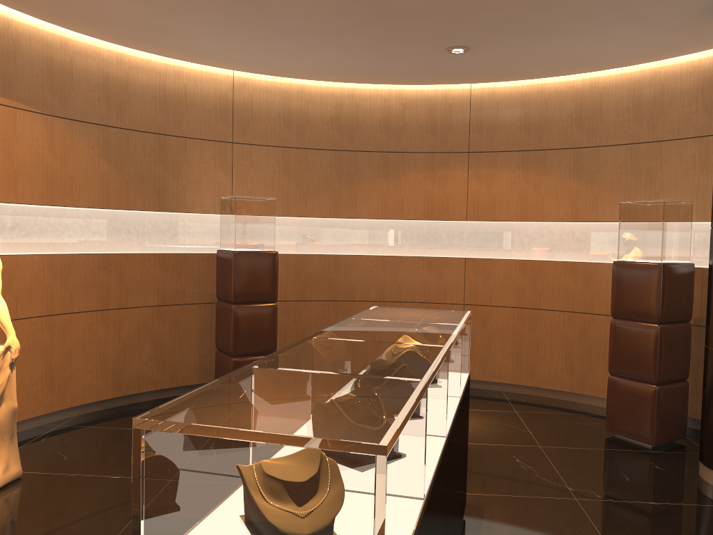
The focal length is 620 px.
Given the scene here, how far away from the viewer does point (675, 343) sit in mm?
4969

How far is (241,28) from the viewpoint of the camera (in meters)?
5.00

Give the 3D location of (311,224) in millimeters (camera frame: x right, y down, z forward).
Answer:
(-494, -471, 6790)

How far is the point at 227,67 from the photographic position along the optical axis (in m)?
6.18

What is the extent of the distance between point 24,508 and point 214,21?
144 inches

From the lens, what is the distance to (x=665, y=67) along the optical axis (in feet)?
18.6

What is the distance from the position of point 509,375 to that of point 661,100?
3.10 metres

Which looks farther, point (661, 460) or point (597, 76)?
point (597, 76)

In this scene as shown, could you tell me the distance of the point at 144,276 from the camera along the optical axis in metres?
5.92

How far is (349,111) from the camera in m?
6.80

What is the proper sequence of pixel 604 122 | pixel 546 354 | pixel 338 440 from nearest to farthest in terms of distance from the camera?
pixel 338 440 → pixel 604 122 → pixel 546 354

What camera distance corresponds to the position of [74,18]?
4.84 m

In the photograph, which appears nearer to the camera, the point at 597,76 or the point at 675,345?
the point at 675,345

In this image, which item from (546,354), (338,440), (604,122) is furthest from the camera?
(546,354)

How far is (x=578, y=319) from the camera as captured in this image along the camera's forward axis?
628 cm

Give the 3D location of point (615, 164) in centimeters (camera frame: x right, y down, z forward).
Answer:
(252, -100, 602)

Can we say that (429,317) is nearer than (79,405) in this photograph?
Yes

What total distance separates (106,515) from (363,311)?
1.91 metres

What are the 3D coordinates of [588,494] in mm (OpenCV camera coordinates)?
(1519, 1487, 4050)

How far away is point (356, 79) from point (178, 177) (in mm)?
2112

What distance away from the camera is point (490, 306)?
6717 mm

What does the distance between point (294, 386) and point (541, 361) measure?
524 centimetres

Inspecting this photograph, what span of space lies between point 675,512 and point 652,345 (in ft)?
4.85
